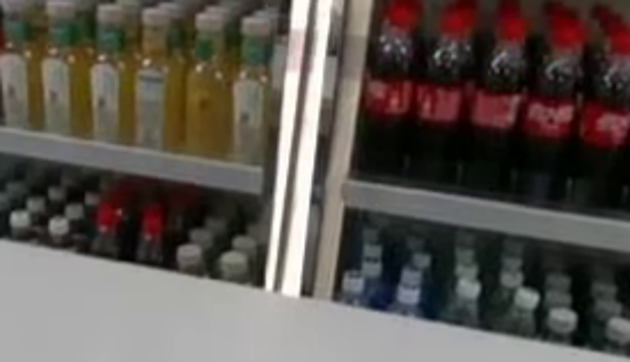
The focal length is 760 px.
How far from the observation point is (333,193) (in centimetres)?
106.4

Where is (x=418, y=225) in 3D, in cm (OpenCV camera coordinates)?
(17.3, 7.8, 129.9)

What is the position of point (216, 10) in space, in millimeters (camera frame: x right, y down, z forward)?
(-142, -241, 1115)

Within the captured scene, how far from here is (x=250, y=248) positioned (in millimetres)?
1193

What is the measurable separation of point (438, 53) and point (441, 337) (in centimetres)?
58.3

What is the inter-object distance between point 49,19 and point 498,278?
2.512 feet

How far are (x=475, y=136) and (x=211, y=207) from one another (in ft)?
1.610

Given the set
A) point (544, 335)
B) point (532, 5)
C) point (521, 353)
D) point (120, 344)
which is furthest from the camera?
point (532, 5)

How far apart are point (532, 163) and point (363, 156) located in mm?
227

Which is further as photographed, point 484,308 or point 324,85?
point 484,308

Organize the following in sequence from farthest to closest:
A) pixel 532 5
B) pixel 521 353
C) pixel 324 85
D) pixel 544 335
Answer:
pixel 532 5
pixel 544 335
pixel 324 85
pixel 521 353

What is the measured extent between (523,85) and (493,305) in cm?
31.6

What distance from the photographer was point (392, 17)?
102.1cm

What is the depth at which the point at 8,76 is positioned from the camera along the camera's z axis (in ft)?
3.717

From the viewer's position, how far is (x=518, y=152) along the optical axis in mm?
1044

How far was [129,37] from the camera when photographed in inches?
43.83

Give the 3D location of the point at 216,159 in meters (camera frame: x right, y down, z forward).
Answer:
(-0.143, -0.030, 1.105)

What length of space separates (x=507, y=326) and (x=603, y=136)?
0.943ft

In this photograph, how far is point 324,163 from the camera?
1041 mm

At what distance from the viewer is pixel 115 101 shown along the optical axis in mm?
1115

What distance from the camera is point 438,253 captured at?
4.099 feet

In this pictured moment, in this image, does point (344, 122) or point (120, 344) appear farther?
point (344, 122)

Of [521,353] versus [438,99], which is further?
[438,99]
